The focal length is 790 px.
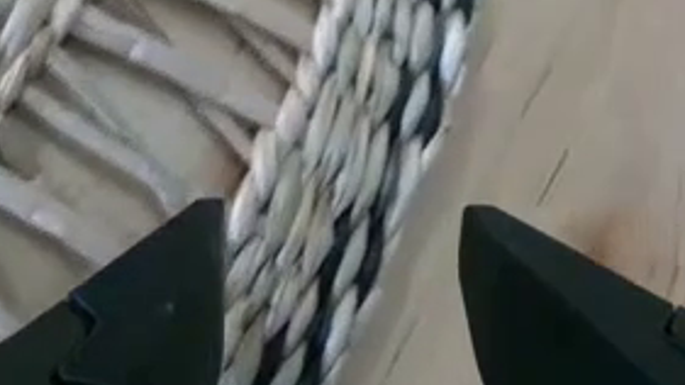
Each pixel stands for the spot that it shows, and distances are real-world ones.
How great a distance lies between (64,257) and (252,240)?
2.8 cm

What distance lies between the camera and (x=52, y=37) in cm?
11.1

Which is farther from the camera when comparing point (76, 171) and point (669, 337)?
point (76, 171)

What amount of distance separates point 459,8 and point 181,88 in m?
0.06

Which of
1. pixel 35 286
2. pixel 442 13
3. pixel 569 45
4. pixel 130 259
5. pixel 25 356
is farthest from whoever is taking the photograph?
pixel 569 45

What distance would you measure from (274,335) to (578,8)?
10.0 centimetres

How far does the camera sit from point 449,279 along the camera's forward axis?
0.475ft

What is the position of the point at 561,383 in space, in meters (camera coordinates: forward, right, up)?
(0.082, 0.021, -0.019)

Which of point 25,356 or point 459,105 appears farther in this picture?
point 459,105

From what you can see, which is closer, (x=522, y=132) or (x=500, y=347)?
(x=500, y=347)

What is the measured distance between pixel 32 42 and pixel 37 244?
29mm

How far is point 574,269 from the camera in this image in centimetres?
8.8

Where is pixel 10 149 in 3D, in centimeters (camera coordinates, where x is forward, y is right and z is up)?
(10.7, -4.6, 0.6)

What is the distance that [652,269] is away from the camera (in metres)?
0.17

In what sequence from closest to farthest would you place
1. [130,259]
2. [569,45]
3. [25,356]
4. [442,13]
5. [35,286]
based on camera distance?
1. [25,356]
2. [130,259]
3. [35,286]
4. [442,13]
5. [569,45]

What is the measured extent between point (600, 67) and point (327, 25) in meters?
0.07

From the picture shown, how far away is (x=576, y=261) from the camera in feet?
0.29

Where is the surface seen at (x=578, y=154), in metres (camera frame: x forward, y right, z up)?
(0.166, 0.048, 0.008)

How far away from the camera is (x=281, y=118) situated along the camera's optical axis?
0.13 metres

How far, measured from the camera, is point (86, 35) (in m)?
0.11

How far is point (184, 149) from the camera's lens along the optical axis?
12.0cm

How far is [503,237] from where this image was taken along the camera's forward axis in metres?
0.10
